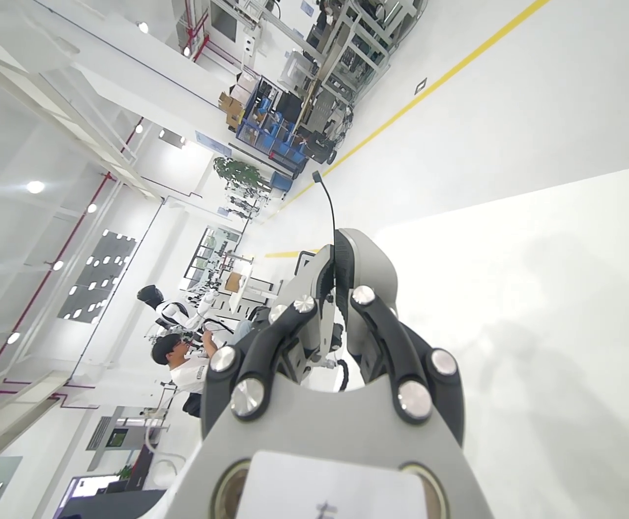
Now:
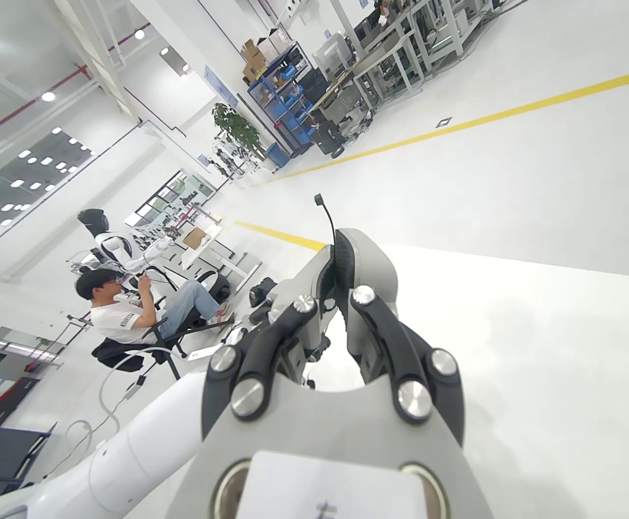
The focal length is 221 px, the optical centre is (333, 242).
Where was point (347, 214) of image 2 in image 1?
[358, 211]
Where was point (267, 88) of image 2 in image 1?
[251, 127]
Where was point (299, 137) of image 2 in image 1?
[293, 158]
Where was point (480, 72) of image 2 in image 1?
[441, 21]
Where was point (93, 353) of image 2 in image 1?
[184, 409]
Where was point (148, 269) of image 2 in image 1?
[205, 322]
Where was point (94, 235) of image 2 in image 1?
[154, 307]
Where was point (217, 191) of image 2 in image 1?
[243, 234]
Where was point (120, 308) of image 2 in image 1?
[192, 364]
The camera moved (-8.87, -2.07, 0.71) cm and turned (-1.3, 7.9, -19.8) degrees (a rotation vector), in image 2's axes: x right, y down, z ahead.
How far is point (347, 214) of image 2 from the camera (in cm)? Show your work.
Same point in image 1: (358, 211)
Lens distortion: small
Corrected for the turn = (358, 211) rotated by (1.3, -7.9, 19.8) degrees = (338, 211)
Shift in x = 338 - 347 = -9 px, too small to triangulate
Estimated depth ≈ 226.6 cm
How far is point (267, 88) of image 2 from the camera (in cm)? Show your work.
Same point in image 1: (251, 127)
Lens distortion: small
Corrected for the turn = (251, 127) rotated by (1.3, -7.9, 19.8) degrees = (262, 87)
Shift in x = 262 - 267 = -5 px, too small to triangulate
Estimated depth ≈ 436.9 cm
